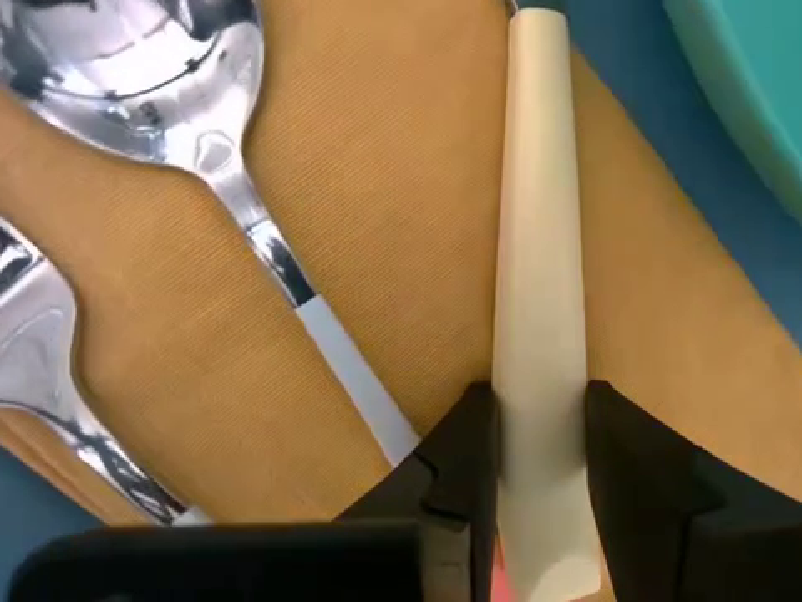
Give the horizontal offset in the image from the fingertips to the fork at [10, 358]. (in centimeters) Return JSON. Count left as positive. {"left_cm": 8.2}
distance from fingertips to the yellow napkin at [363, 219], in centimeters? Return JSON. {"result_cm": 4.8}
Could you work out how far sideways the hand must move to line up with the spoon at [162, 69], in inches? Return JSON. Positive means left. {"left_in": 2.4}
